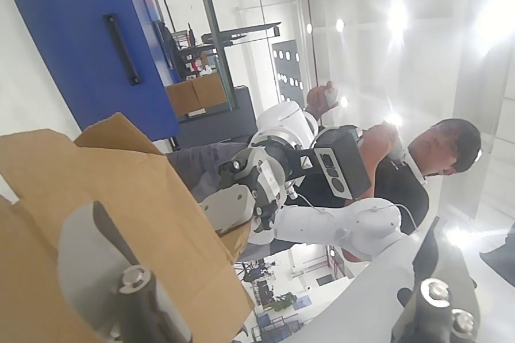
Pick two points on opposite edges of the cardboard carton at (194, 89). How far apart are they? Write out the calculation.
Physical size ≈ 8.6 cm
Edges: (191, 79), (200, 109)
Apparent size = √((200 - 191)² + (109 - 79)²) = 31 px
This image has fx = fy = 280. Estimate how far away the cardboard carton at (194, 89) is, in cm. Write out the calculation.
Depth = focal length × physical size / apparent size = 280 × 8.6 / 31 = 77.7 cm
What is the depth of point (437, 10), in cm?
501.6
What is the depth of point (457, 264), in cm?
9.4
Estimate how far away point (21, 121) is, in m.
0.374
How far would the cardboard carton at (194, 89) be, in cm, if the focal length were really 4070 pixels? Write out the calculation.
Depth = focal length × physical size / apparent size = 4070 × 8.6 / 31 = 1129.1 cm
